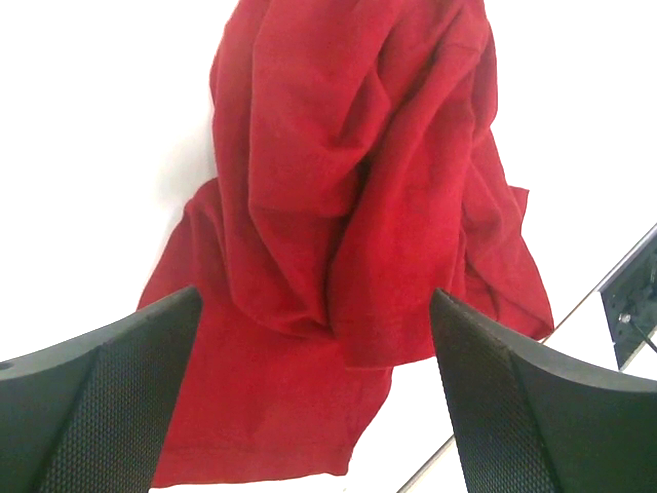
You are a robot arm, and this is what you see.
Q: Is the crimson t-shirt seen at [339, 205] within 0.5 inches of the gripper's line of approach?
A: no
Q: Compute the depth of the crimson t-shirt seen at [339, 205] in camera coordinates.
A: The estimated depth of the crimson t-shirt seen at [339, 205] from the camera is 8 inches.
